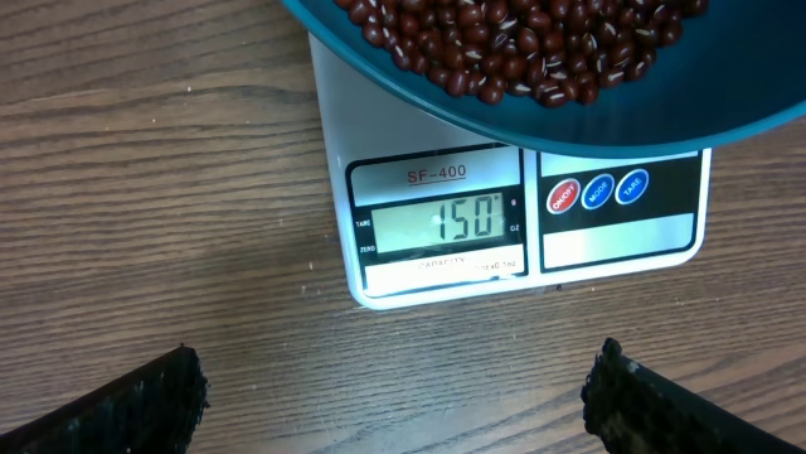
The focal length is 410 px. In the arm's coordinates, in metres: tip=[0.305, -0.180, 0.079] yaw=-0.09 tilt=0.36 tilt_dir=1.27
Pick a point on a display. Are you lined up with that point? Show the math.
Display: at (441, 222)
Where the gripper would land: (388, 292)
Gap right in the image ~ 0.020 m
Gap up in the image ~ 0.029 m
Image right, in the arm's axes = (cos(yaw), sin(yaw)) = (cos(-0.09), sin(-0.09)) = (0.996, -0.090)
Image up, in the arm's axes = (-sin(yaw), cos(yaw)) = (0.090, 0.996)
Move = gap right * image right + gap up * image up = 0.020 * (0.996, -0.090) + 0.029 * (0.090, 0.996) = (0.023, 0.027) m
Goal = tip + move = (0.305, -0.180) + (0.023, 0.027) = (0.328, -0.153) m
Length of the move = sqrt(0.023**2 + 0.027**2) = 0.035 m
Lined up (within 0.02 m)? 0.035 >= 0.02, so no
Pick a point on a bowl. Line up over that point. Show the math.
Bowl: at (720, 90)
Where the gripper would land: (388, 292)
Gap right in the image ~ 0.079 m
Gap up in the image ~ 0.067 m
Image right, in the arm's axes = (cos(yaw), sin(yaw)) = (cos(-0.09), sin(-0.09)) = (0.996, -0.090)
Image up, in the arm's axes = (-sin(yaw), cos(yaw)) = (0.090, 0.996)
Move = gap right * image right + gap up * image up = 0.079 * (0.996, -0.090) + 0.067 * (0.090, 0.996) = (0.085, 0.060) m
Goal = tip + move = (0.305, -0.180) + (0.085, 0.060) = (0.390, -0.120) m
Length of the move = sqrt(0.085**2 + 0.060**2) = 0.104 m
Lined up already (within 0.02 m)? 0.104 >= 0.02, so no
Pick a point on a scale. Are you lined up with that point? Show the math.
Scale: at (476, 216)
Where the gripper would land: (388, 292)
Gap right in the image ~ 0.035 m
Gap up in the image ~ 0.031 m
Image right, in the arm's axes = (cos(yaw), sin(yaw)) = (cos(-0.09), sin(-0.09)) = (0.996, -0.090)
Image up, in the arm's axes = (-sin(yaw), cos(yaw)) = (0.090, 0.996)
Move = gap right * image right + gap up * image up = 0.035 * (0.996, -0.090) + 0.031 * (0.090, 0.996) = (0.038, 0.028) m
Goal = tip + move = (0.305, -0.180) + (0.038, 0.028) = (0.343, -0.152) m
Length of the move = sqrt(0.038**2 + 0.028**2) = 0.047 m
Lined up (within 0.02 m)? 0.047 >= 0.02, so no
